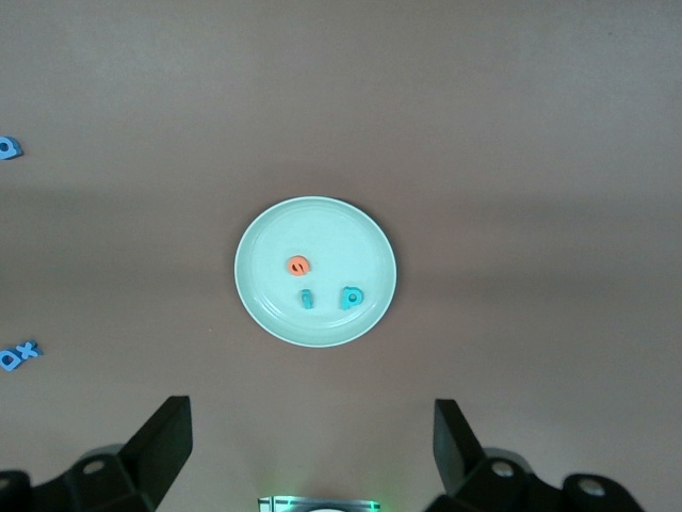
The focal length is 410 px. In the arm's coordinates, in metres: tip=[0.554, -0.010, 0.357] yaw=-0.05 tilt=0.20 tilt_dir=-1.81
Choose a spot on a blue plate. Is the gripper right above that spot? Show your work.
Blue plate: at (348, 282)
Spot straight below the gripper: (342, 218)
Offset right in the image ≈ 0.007 m
Offset up in the image ≈ -0.084 m
Image right, in the arm's axes = (cos(yaw), sin(yaw)) = (cos(-0.05), sin(-0.05)) = (0.999, -0.050)
Image up, in the arm's axes = (-sin(yaw), cos(yaw)) = (0.050, 0.999)
Move = offset right × image right + offset up × image up = 0.007 × (0.999, -0.050) + (-0.084) × (0.050, 0.999) = (0.003, -0.084) m
Target = tip + move = (0.554, -0.010) + (0.003, -0.084) = (0.557, -0.094) m
Distance to move = √(0.003² + (-0.084)²) = 0.084 m
Lined up (within 0.02 m)? 0.084 ≥ 0.02, so no
